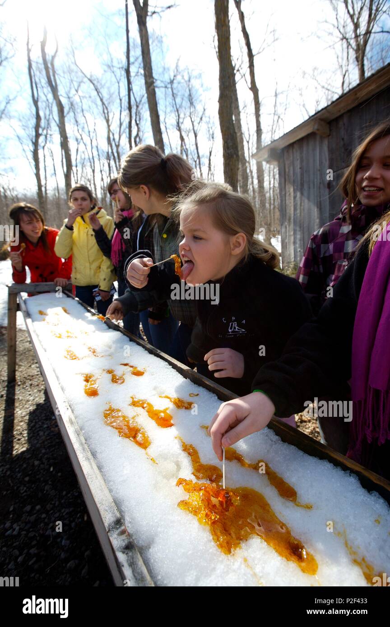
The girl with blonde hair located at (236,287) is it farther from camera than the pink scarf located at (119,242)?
no
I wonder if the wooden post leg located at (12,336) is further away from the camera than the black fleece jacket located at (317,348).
yes
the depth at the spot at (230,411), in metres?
That's 0.719 metres.
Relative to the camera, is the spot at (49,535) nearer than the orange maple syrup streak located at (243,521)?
no
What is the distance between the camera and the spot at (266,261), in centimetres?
Estimated at 124.4 centimetres.
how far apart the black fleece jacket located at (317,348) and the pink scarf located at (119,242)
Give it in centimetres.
About 189.9 centimetres, straight-line.
